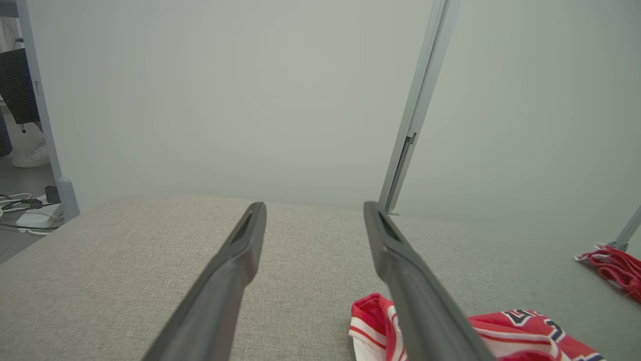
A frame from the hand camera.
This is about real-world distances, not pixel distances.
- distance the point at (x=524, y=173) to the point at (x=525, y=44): 0.366 meters
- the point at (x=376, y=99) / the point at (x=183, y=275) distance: 0.564 meters
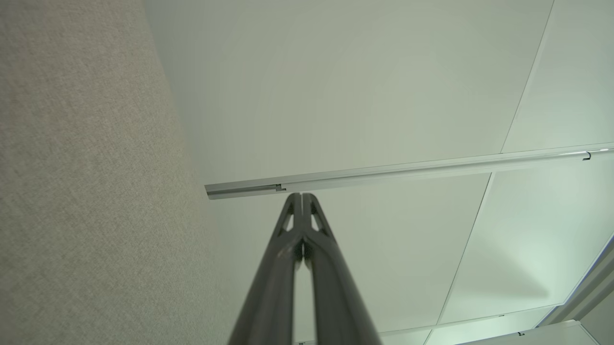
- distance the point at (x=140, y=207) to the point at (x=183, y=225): 0.090 meters
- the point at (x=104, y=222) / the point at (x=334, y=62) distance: 0.454 meters
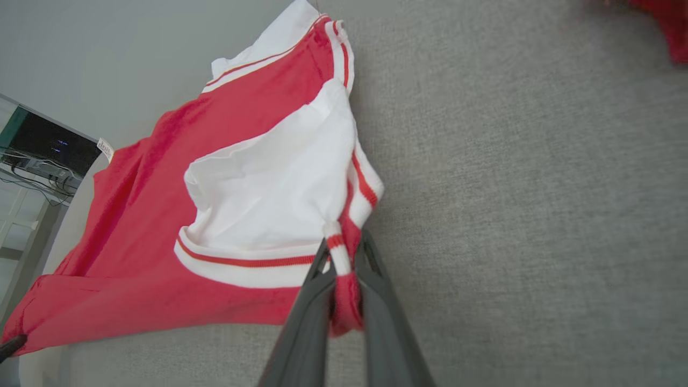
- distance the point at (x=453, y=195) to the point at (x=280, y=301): 0.095 meters
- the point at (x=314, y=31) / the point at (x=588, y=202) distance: 0.194 meters
